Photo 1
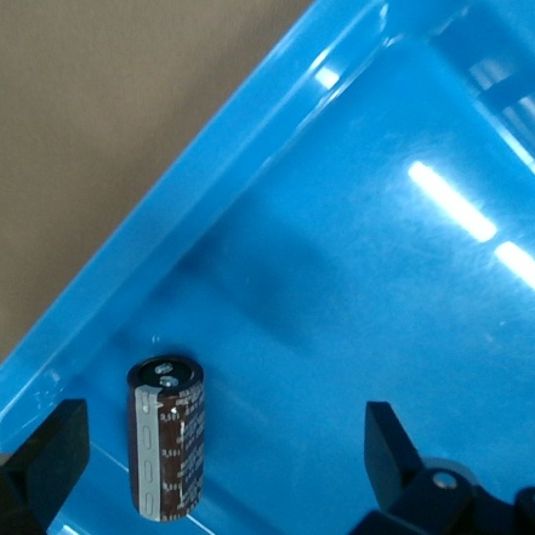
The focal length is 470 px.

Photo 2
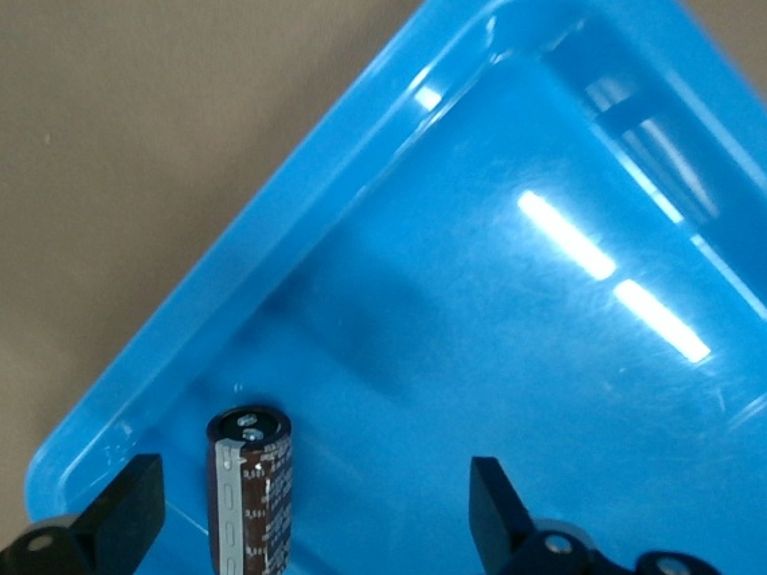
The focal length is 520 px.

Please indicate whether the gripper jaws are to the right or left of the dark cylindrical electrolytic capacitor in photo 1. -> right
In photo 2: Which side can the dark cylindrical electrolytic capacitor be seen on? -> left
